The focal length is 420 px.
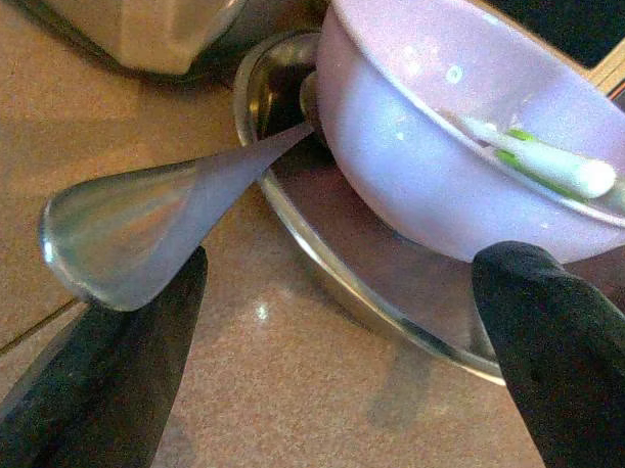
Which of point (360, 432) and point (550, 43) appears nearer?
point (360, 432)

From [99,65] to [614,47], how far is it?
22.2cm

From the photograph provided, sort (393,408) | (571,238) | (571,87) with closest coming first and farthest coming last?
(571,238) → (393,408) → (571,87)

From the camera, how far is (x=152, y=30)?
13.4cm

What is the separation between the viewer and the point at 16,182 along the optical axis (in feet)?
0.400

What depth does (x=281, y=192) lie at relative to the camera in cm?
11.4

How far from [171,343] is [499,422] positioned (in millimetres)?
118

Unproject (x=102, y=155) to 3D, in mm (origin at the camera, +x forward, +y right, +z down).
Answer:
(138, -70, -26)

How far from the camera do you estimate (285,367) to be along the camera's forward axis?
0.394 feet

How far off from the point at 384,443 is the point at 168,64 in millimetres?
143

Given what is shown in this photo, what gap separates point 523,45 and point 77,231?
0.207 m

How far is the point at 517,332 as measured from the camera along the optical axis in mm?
79

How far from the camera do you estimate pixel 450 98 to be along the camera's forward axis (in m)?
0.199

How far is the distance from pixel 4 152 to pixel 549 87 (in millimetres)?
224

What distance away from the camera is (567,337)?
66 millimetres

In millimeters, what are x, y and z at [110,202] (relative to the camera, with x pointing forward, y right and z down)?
(66, -32, -5)

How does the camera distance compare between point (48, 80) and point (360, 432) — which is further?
point (48, 80)

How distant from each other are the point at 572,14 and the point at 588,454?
0.197 meters

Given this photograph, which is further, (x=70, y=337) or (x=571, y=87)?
(x=571, y=87)

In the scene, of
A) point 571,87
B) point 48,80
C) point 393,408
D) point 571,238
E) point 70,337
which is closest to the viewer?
point 70,337

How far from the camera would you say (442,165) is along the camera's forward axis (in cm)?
10.2

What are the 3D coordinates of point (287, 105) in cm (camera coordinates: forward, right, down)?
(16.6, -1.0, -5.1)

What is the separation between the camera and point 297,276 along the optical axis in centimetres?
13.8
